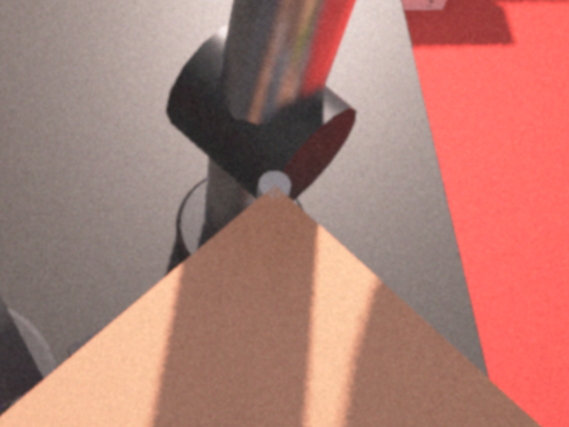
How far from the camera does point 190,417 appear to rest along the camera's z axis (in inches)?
13.69

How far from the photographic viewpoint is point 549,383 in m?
1.616

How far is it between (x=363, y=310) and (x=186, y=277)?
86 mm

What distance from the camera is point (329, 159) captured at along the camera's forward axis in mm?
495

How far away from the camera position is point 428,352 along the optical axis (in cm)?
37.6

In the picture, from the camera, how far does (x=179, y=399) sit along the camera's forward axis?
13.82 inches

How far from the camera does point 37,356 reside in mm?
536

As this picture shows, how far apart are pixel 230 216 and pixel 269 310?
0.545ft

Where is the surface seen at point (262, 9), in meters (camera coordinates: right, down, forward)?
(-0.010, -0.095, 0.376)

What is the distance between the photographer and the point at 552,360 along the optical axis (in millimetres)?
1641

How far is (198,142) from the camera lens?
0.470 meters

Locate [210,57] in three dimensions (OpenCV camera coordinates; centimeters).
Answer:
(-4.1, -8.7, 44.9)

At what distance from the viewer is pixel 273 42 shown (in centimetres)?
38.8

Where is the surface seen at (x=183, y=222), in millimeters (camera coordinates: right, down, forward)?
(-75, 6, 597)
